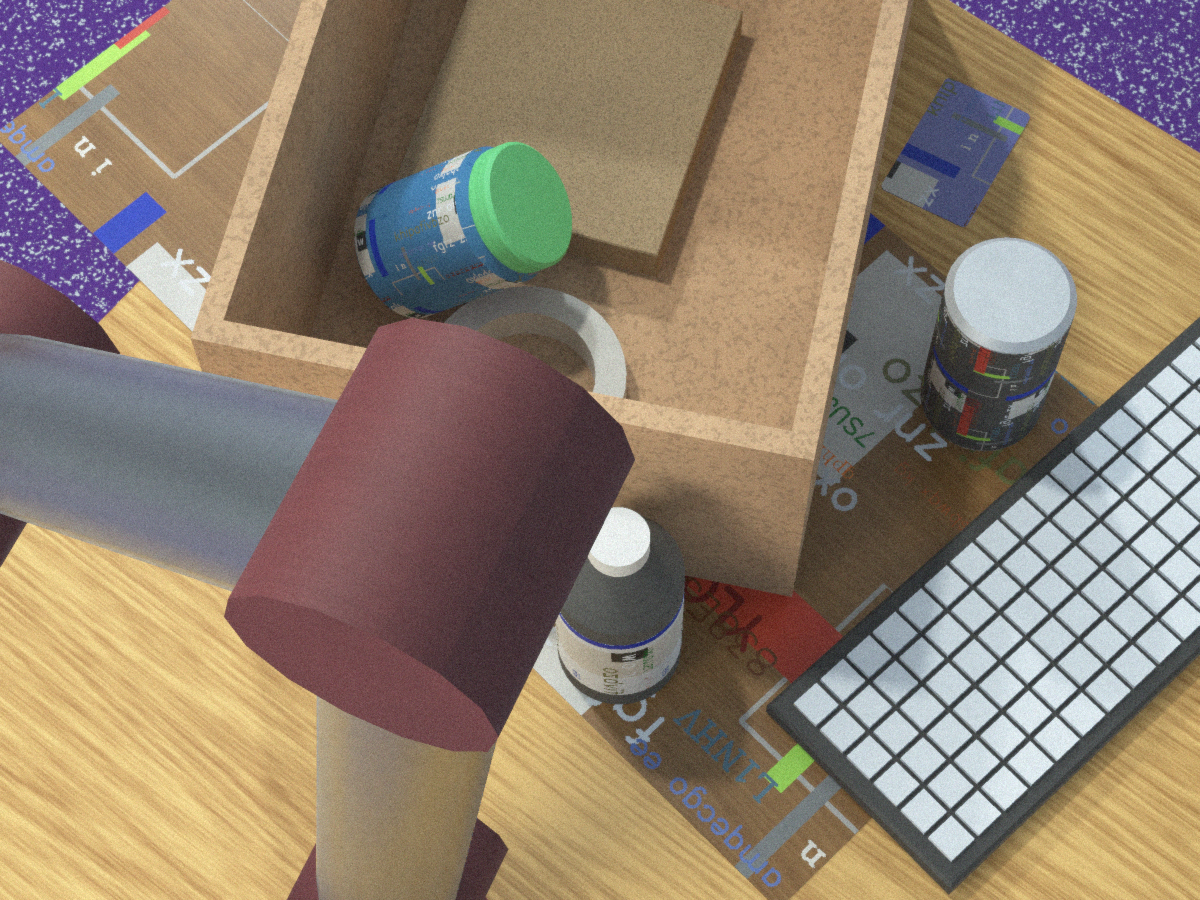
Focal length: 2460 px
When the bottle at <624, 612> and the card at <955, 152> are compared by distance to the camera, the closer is the bottle.
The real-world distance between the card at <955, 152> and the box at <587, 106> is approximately 0.7 feet.
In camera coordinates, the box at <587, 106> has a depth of 4.5 feet.
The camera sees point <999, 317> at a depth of 4.0 feet.
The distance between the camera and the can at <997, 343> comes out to 4.0 feet.
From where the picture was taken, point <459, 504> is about 2.0 feet away.
